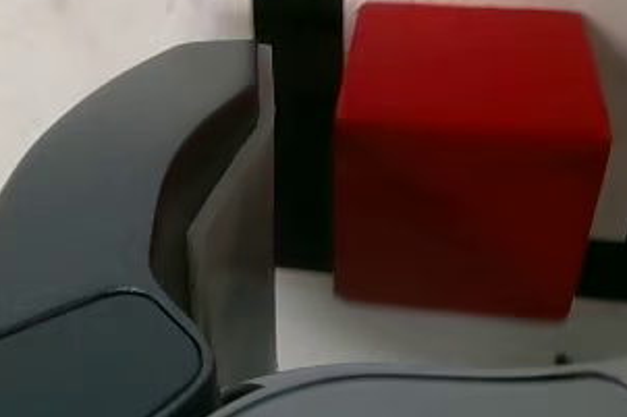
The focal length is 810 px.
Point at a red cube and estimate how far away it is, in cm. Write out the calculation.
Position in the image: (472, 158)
Endpoints: (335, 149), (604, 169)
Size in the image = √((604 − 335)² + (169 − 149)²) = 270 px
True size ≈ 4.0 cm
Depth = focal length × true size / size in the image = 810 × 4.0 / 270 = 12.0 cm
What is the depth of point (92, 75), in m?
0.18
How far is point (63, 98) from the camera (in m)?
0.18
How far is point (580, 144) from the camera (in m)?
0.12
